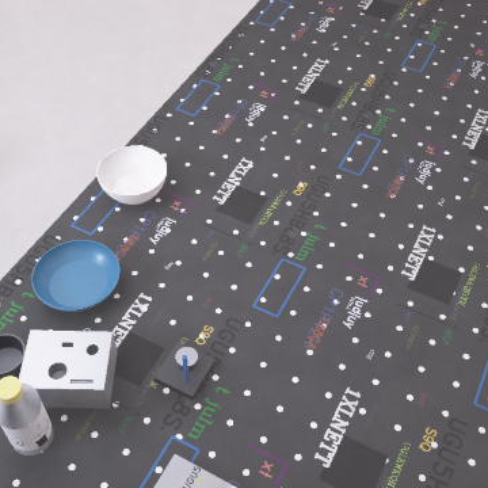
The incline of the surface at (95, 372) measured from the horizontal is 0 degrees.
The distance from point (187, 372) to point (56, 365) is 17.6 centimeters.
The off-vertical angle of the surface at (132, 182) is 89 degrees.
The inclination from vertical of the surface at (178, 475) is 90 degrees.
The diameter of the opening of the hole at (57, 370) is 2.5 centimeters.
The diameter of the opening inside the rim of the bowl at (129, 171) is 11.5 centimeters.
